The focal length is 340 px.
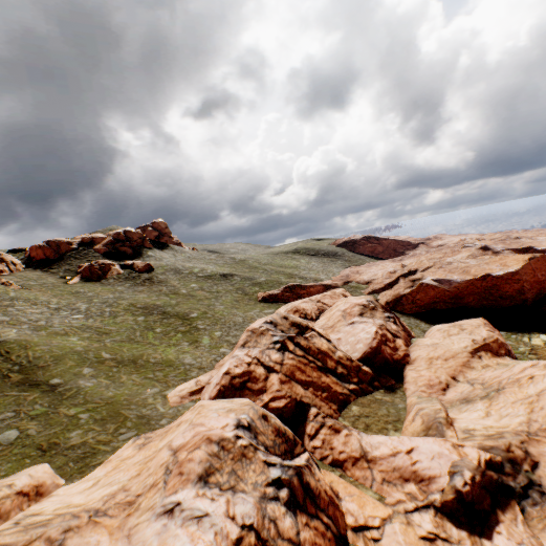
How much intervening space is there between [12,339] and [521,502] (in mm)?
45820

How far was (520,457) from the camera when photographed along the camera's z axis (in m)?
21.9

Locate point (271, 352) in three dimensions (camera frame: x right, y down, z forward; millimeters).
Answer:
(11, 7446, 31194)

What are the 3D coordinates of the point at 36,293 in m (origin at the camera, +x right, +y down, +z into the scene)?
(-35.85, 3.28, 53.66)

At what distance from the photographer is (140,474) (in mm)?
19461

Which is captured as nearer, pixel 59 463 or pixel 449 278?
pixel 59 463

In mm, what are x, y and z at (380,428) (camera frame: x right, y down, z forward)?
(9257, 13238, 27953)

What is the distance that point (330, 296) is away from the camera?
57.3 meters

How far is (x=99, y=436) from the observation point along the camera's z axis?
85.2 feet

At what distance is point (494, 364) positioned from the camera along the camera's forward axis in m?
34.5

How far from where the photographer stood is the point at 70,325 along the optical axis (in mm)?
43792

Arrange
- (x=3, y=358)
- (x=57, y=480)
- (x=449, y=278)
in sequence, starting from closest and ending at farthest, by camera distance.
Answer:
(x=57, y=480) < (x=3, y=358) < (x=449, y=278)

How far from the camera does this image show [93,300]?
178 ft

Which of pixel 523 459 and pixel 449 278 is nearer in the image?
pixel 523 459

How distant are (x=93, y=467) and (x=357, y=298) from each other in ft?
118

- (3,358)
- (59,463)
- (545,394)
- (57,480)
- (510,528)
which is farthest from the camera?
(3,358)

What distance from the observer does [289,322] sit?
36.7 meters

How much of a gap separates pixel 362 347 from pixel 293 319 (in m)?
8.31

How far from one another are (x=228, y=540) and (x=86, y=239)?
72977 mm

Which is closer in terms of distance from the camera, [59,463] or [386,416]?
[59,463]

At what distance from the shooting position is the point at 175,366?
120 ft

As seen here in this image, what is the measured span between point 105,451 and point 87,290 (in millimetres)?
39386

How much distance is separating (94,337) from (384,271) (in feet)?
185
